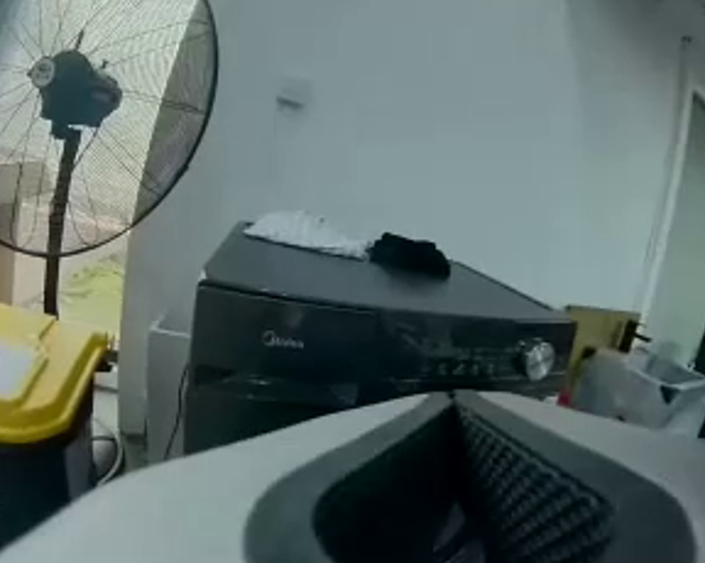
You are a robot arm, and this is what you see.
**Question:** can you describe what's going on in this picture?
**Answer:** a dark front-control washing machine stands against a pale wall, with a white cloth and a black cloth lying on top. a big round fan and a bin with a yellow lid are on the left, and a clear container and something like cardboard are on the right. part of the gripper or its mount fills the bottom of the view.

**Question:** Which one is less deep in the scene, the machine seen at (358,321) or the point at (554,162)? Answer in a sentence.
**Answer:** Between the machine seen at (358,321) and the point at (554,162), the one closer to the camera is the machine seen at (358,321).

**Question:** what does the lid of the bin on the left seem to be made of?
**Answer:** plastic, by the look of it

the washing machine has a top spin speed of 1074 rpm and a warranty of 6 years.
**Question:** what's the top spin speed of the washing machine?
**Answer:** 1074 rpm

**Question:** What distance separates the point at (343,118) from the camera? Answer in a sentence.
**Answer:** Measured from the camera, the point at (343,118) is 1.148 meters away.

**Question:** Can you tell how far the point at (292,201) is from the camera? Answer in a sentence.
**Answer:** The range from the camera to the point at (292,201) is 1.196 meters.

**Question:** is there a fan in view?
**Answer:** yes, on the left

